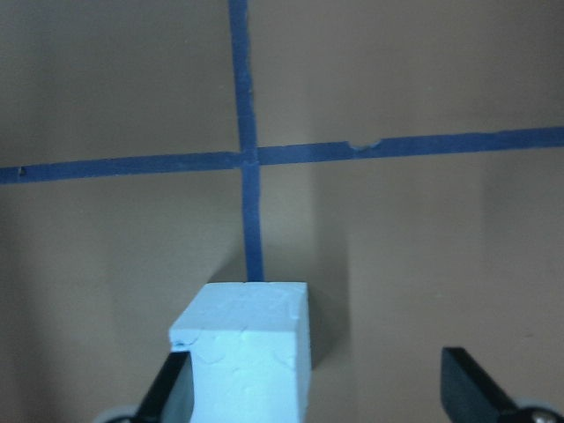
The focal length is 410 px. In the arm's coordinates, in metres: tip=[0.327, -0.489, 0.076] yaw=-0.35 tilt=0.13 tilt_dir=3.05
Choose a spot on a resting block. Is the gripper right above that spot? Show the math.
Resting block: pixel (243, 332)
Where the gripper would land: (321, 291)
Gap right in the image ≈ -0.033 m
Gap up in the image ≈ 0.000 m
Image right, in the arm's axes = (cos(yaw), sin(yaw)) = (cos(-0.35), sin(-0.35)) = (0.939, -0.343)
Image up, in the arm's axes = (-sin(yaw), cos(yaw)) = (0.343, 0.939)
Move = gap right * image right + gap up * image up = -0.033 * (0.939, -0.343) + 0.000 * (0.343, 0.939) = (-0.031, 0.011) m
Goal = tip + move = (0.327, -0.489) + (-0.031, 0.011) = (0.296, -0.478) m
Length of the move = sqrt((-0.031)^2 + 0.011^2) = 0.033 m
Lined up (within 0.02 m)? 0.033 >= 0.02, so no
